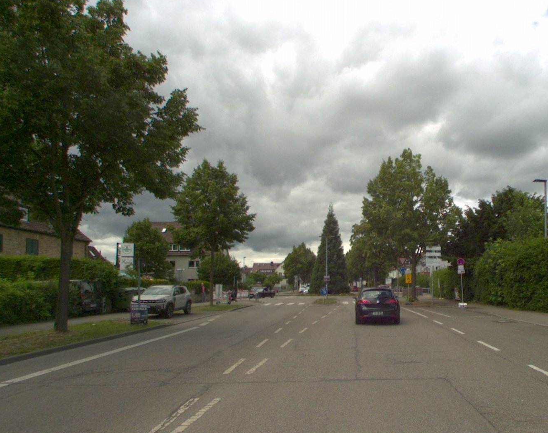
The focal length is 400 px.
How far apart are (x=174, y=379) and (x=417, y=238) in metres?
22.3

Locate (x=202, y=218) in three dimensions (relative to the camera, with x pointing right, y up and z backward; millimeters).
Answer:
(-4389, -251, -28230)

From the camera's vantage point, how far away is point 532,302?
16.9 metres

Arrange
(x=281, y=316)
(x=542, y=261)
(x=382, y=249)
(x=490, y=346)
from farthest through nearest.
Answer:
(x=382, y=249)
(x=281, y=316)
(x=542, y=261)
(x=490, y=346)

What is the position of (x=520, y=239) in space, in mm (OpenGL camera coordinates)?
(13023, -1020, -19284)

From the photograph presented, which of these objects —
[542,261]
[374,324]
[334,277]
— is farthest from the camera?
[334,277]

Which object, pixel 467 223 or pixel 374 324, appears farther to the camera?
pixel 467 223

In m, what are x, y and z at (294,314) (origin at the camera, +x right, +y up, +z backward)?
(1.19, -5.25, -21.57)

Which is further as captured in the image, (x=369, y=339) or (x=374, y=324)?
(x=374, y=324)

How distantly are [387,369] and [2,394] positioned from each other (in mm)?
5976

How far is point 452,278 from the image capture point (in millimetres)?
29866

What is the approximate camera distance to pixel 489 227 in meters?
26.1

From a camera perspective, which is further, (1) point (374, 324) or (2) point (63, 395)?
(1) point (374, 324)

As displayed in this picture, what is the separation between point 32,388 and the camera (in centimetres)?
682

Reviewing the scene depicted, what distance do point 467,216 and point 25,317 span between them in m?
25.6

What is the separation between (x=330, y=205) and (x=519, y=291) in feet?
129

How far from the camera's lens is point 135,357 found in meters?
9.30

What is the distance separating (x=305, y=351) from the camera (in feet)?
29.3

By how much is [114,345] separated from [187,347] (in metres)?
2.39

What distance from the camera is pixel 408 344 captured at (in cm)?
940

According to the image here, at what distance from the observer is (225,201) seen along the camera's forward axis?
95.8 feet

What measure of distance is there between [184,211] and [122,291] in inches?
323

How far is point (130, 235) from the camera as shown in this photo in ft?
203
